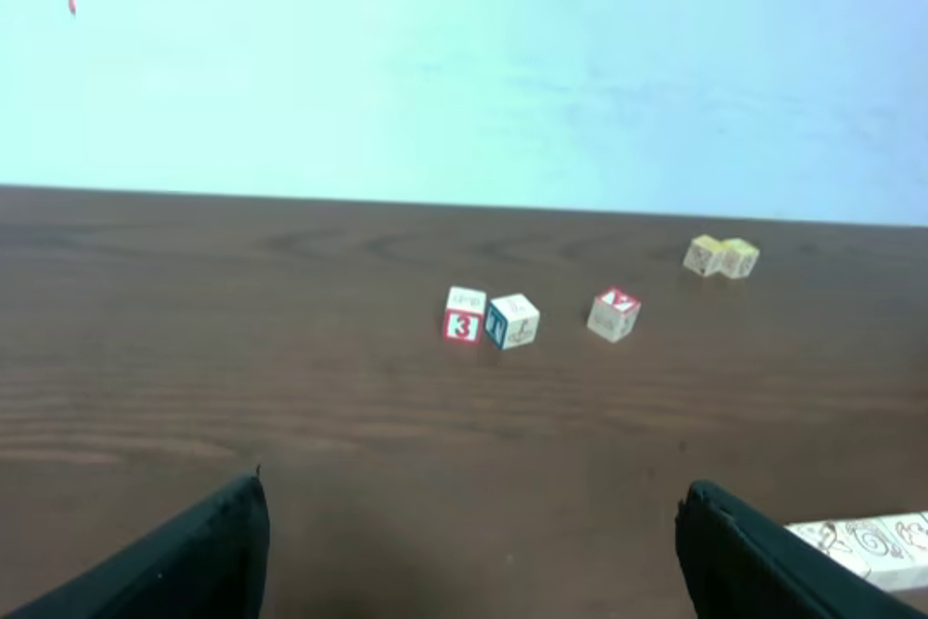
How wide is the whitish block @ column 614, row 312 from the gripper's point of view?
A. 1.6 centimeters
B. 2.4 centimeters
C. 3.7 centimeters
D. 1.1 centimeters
C
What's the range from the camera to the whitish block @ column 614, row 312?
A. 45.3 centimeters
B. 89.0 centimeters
A
